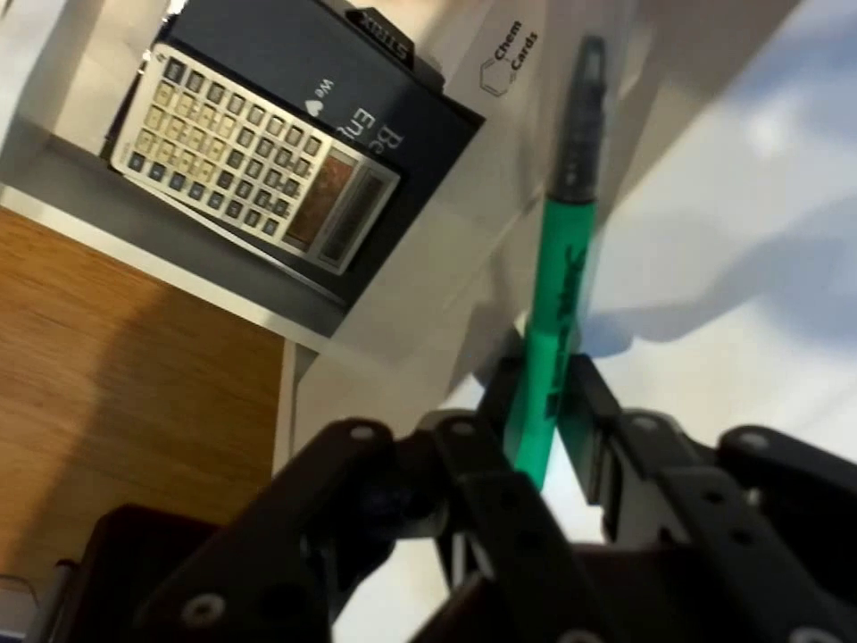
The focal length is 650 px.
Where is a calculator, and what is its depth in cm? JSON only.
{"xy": [213, 146], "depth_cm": 33.6}
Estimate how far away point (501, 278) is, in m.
0.191
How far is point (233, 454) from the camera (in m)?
1.182
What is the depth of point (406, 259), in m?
0.295
